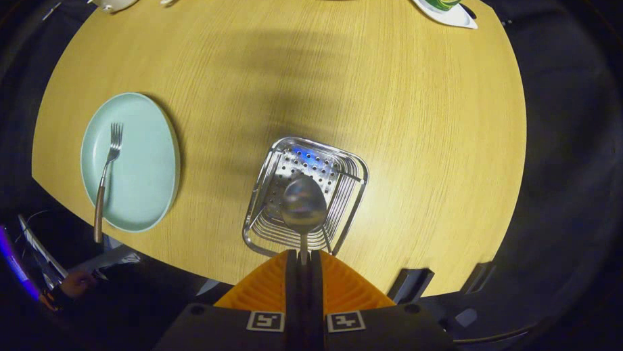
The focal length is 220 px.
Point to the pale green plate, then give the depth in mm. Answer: x=145, y=159, 240 mm
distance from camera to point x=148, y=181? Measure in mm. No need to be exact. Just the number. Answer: 244
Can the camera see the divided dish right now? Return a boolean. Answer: False
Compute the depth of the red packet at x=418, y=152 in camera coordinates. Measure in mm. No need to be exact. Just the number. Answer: Not visible.
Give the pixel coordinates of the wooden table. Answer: x=410, y=104
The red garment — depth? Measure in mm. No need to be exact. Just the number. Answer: No red garment in this image.
